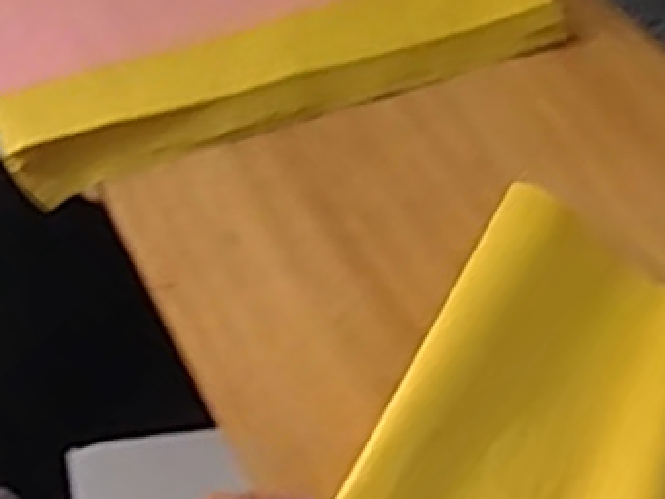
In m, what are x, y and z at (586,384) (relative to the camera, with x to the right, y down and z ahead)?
(0.109, 0.058, 0.494)

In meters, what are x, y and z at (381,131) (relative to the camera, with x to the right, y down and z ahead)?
(0.024, -0.060, 0.563)

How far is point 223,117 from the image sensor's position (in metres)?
0.556

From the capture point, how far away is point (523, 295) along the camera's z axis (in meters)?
0.502

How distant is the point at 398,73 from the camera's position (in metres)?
0.581

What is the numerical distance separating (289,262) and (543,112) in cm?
15.7

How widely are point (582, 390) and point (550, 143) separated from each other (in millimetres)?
142

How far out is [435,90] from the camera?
57.8 centimetres

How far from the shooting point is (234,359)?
0.513 m

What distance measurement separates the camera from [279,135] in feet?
1.836

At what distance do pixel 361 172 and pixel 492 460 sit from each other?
159mm

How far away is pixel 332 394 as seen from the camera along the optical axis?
509mm

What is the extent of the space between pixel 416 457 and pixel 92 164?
0.698 ft

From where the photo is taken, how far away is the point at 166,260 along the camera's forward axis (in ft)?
1.737

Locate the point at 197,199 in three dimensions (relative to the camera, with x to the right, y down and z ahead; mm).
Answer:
(-66, -24, 544)

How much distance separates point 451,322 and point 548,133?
5.52 inches

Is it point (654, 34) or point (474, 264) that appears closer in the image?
point (474, 264)

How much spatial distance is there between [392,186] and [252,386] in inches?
4.82

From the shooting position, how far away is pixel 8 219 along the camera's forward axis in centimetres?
55.9
